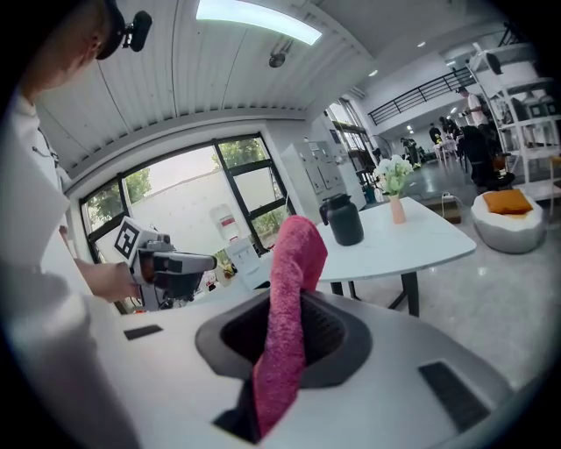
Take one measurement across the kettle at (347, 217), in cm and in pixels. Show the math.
Actual span ≈ 12.5 cm
Edges: (330, 225), (358, 213)
Span in the image = √((358 − 330)² + (225 − 213)²) = 30 px
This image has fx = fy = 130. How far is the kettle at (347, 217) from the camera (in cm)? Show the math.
Distance from the camera = focal length × actual span ÷ span in the image = 130 × 12.5 ÷ 30 = 54.2 cm
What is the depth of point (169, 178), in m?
1.654
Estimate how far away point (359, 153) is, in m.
3.267
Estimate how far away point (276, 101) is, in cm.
205.0
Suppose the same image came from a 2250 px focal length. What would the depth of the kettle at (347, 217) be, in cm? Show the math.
Distance from the camera = focal length × actual span ÷ span in the image = 2250 × 12.5 ÷ 30 = 937.5 cm
